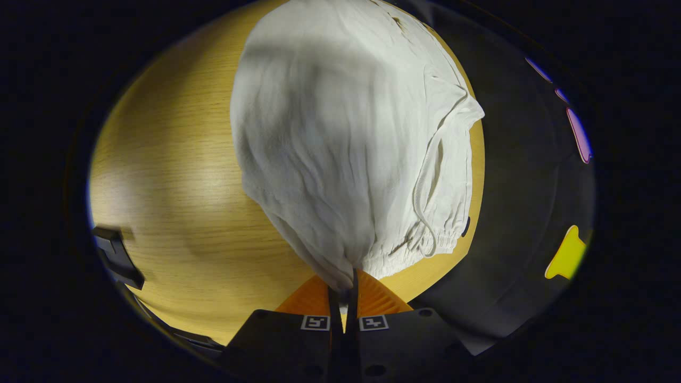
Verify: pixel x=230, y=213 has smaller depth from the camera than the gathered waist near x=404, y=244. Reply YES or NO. YES.
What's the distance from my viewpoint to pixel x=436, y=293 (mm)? 428 millimetres.
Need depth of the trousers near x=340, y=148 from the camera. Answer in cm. 12.5 centimetres.
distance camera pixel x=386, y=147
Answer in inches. 5.7 inches.
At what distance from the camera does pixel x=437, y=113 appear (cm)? 17.6 centimetres.
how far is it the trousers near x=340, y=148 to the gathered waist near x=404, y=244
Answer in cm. 13.9 centimetres.
